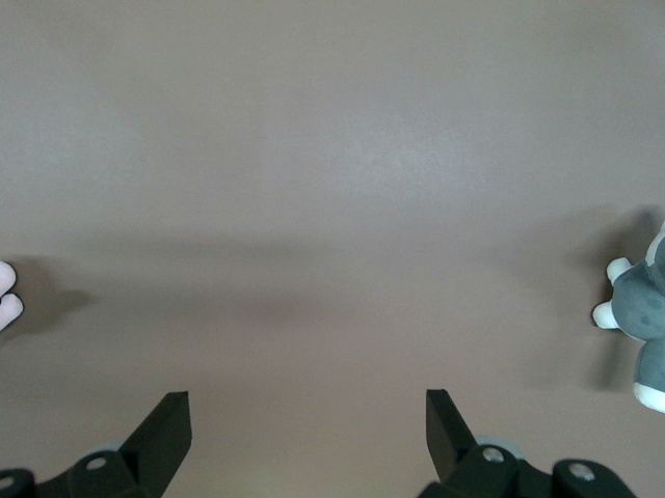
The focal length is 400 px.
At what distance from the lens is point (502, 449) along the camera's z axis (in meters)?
0.104

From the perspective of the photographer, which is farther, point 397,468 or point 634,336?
point 397,468

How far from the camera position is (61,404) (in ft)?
2.116

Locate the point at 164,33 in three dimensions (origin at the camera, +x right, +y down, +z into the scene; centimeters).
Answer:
(-24.3, -31.0, 56.9)

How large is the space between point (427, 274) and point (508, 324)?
153 millimetres

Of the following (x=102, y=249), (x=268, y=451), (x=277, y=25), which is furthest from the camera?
(x=268, y=451)

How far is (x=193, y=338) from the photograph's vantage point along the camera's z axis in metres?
0.631

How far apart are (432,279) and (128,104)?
522 millimetres

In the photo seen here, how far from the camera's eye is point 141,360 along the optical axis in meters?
0.635

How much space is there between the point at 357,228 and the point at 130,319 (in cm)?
38.2

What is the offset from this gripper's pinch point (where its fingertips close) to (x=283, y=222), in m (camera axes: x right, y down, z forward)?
(-0.067, -0.102, 0.443)

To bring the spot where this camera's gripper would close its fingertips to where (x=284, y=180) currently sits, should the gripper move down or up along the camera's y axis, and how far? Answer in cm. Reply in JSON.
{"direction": "up", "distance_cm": 16.5}

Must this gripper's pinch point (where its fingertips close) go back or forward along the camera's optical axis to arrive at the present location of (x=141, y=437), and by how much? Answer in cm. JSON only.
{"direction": "back", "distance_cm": 4.7}

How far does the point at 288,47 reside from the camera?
1.879 ft

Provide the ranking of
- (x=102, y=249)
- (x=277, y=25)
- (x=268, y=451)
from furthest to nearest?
(x=268, y=451) → (x=102, y=249) → (x=277, y=25)

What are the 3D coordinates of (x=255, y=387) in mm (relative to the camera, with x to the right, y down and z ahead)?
(-128, 220, 643)

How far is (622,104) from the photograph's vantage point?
0.584m

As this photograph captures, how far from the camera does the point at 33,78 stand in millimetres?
576

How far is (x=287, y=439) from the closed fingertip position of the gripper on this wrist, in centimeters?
55.6

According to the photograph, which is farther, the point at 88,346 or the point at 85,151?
the point at 88,346

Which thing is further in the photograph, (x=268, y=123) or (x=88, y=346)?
(x=88, y=346)

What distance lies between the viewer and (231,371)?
0.639m

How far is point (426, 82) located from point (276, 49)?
22.0cm

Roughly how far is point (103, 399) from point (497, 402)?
2.091 feet

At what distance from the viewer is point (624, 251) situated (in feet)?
2.012

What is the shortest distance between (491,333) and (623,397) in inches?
9.74

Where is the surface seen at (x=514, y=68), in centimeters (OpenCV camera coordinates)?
(26.0, -26.3, 57.7)
